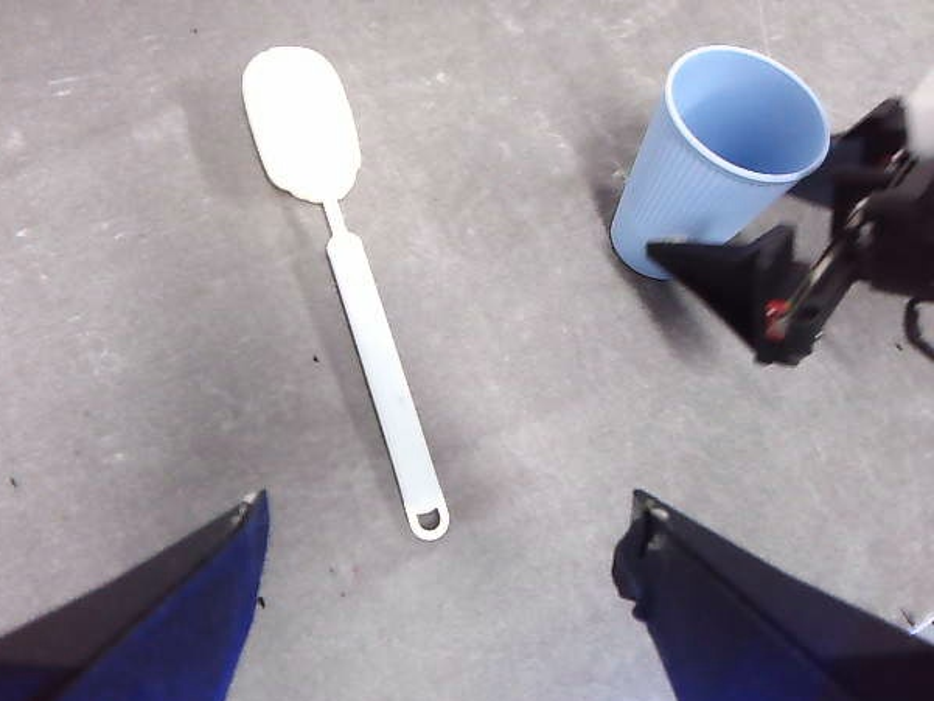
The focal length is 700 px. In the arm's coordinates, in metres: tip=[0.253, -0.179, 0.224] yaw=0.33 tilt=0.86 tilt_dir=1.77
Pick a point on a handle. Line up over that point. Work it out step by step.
Handle: at (362, 280)
Where the gripper would land: (381, 671)
Gap right in the picture ≈ -0.019 m
Gap up in the picture ≈ 0.189 m
Picture right, in the arm's axes = (cos(yaw), sin(yaw)) = (cos(0.33), sin(0.33)) = (0.946, 0.324)
Picture up, in the arm's axes = (-sin(yaw), cos(yaw)) = (-0.324, 0.946)
Move = gap right × picture right + gap up × picture up = -0.019 × (0.946, 0.324) + 0.189 × (-0.324, 0.946) = (-0.079, 0.173) m
New position = tip + move = (0.253, -0.179) + (-0.079, 0.173) = (0.174, -0.006) m
Distance to move = √((-0.079)² + 0.173²) = 0.190 m
Lined up before moving (within 0.02 m)? 0.190 ≥ 0.02, so no
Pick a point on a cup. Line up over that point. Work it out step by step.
Cup: at (738, 131)
Where the gripper would land: (381, 671)
Gap right in the picture ≈ 0.177 m
Gap up in the picture ≈ 0.264 m
Picture right, in the arm's axes = (cos(yaw), sin(yaw)) = (cos(0.33), sin(0.33)) = (0.946, 0.324)
Picture up, in the arm's axes = (-sin(yaw), cos(yaw)) = (-0.324, 0.946)
Move = gap right × picture right + gap up × picture up = 0.177 × (0.946, 0.324) + 0.264 × (-0.324, 0.946) = (0.082, 0.307) m
New position = tip + move = (0.253, -0.179) + (0.082, 0.307) = (0.335, 0.128) m
Distance to move = √(0.082² + 0.307²) = 0.318 m
Lined up before moving (within 0.02 m)? 0.318 ≥ 0.02, so no
